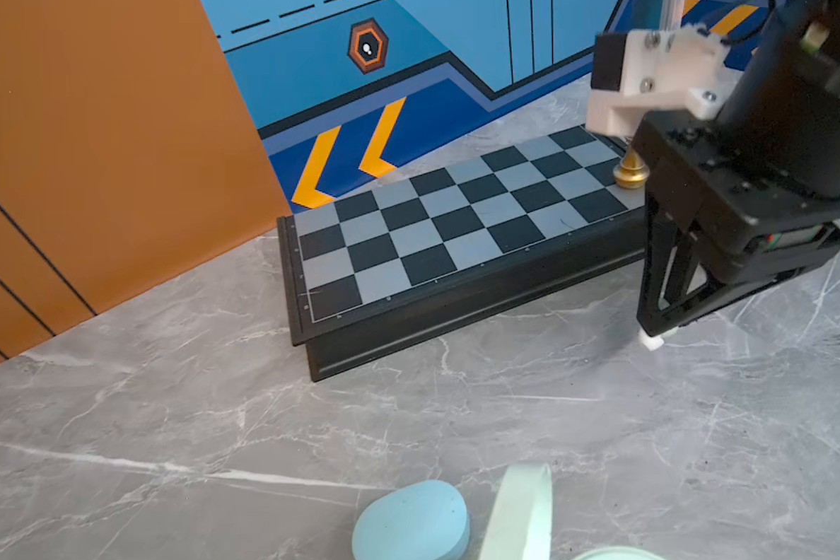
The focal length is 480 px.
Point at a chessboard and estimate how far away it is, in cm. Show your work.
Location: (422, 254)
Edge pixels: (288, 303), (616, 184)
Span in the image = √((616 − 288)² + (303 − 184)²) = 349 px
Real span ≈ 27.3 cm
Depth = focal length × real span / span in the image = 480 × 27.3 / 349 = 37.5 cm
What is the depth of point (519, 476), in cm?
10.4
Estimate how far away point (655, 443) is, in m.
0.280
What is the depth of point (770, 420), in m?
0.280
